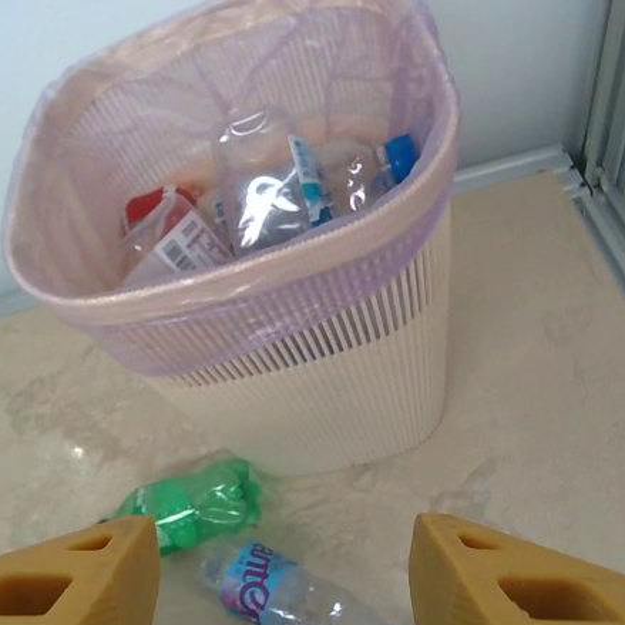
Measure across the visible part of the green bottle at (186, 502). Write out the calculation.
Physical size ~ 5.6 cm
Edge pixels: (178, 477), (200, 542)
Size in pixels = sqrt((200 - 178)**2 + (542 - 477)**2) = 69 px
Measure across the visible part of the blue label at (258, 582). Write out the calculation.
Physical size ~ 4.9 cm
Edge pixels: (242, 617), (274, 552)
Size in pixels = sqrt((274 - 242)**2 + (617 - 552)**2) = 72 px
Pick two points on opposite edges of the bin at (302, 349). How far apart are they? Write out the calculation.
Physical size ~ 23.8 cm
Edge pixels: (4, 237), (449, 237)
Size in pixels = 449 - 4 = 445 px
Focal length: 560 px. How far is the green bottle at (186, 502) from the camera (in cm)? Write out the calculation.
Distance = focal length * physical size / size in pixels = 560 * 5.6 / 69 = 45.4 cm
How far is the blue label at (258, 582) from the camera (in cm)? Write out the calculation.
Distance = focal length * physical size / size in pixels = 560 * 4.9 / 72 = 38.1 cm
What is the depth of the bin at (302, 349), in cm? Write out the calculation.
Distance = focal length * physical size / size in pixels = 560 * 23.8 / 445 = 30.0 cm
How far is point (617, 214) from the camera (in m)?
0.604
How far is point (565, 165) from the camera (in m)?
0.638
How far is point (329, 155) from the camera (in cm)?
37.3
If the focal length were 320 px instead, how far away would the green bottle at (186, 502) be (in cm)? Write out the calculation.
Distance = focal length * physical size / size in pixels = 320 * 5.6 / 69 = 26.0 cm
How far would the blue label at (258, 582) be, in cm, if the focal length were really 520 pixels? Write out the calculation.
Distance = focal length * physical size / size in pixels = 520 * 4.9 / 72 = 35.4 cm
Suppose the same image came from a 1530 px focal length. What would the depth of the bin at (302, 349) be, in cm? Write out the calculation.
Distance = focal length * physical size / size in pixels = 1530 * 23.8 / 445 = 81.8 cm
